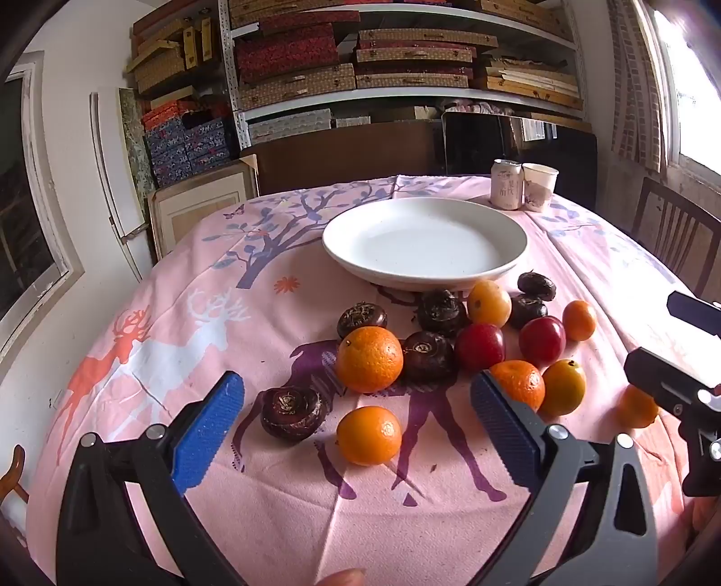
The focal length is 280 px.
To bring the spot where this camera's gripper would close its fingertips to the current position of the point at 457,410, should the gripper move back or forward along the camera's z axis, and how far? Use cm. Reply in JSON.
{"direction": "forward", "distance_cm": 3.6}

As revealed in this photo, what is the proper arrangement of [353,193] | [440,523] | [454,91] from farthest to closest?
[454,91] > [353,193] > [440,523]

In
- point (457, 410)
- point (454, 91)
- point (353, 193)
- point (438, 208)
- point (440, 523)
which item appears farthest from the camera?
point (454, 91)

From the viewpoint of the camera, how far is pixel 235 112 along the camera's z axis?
3.236 ft

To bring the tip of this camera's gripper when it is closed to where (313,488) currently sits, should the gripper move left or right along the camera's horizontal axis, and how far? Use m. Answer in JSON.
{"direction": "left", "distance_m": 0.025}

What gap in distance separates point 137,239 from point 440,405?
1.573 metres

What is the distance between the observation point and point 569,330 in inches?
7.35

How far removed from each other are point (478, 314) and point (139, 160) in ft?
5.546

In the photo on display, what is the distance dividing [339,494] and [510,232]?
1.130 feet

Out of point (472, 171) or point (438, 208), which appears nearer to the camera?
point (438, 208)

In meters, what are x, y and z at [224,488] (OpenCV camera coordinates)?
(-0.084, 0.122, 0.130)

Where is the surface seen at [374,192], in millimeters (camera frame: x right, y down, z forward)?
(39, -224, 564)

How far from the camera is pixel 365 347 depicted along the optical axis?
173 mm

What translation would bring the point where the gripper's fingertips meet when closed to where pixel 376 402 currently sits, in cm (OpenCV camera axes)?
(1.4, 3.8, 5.1)

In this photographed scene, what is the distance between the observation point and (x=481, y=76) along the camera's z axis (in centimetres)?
91.4

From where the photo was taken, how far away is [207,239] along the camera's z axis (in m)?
0.474

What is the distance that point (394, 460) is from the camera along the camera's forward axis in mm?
143

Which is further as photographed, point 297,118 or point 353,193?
point 297,118

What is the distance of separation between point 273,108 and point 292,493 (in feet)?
4.416

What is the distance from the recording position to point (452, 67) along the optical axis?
0.941m

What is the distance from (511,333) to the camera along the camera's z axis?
0.699 ft

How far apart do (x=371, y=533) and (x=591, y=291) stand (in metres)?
0.320

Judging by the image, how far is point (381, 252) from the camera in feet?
1.133

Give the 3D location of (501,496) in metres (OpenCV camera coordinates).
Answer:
(0.081, 0.111, 0.108)

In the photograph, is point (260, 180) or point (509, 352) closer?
point (509, 352)

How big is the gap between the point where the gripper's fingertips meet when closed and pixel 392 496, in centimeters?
7.9

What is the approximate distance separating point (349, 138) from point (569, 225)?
39.90 inches
